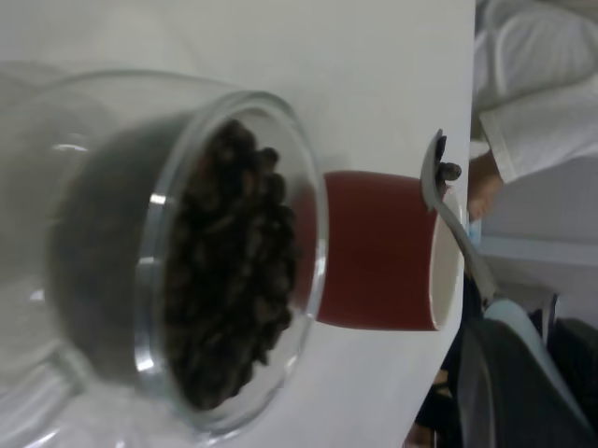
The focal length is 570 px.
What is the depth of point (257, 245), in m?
0.166
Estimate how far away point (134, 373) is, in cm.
13.3
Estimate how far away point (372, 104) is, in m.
0.453
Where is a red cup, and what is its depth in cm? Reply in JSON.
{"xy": [393, 254], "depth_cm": 28.4}
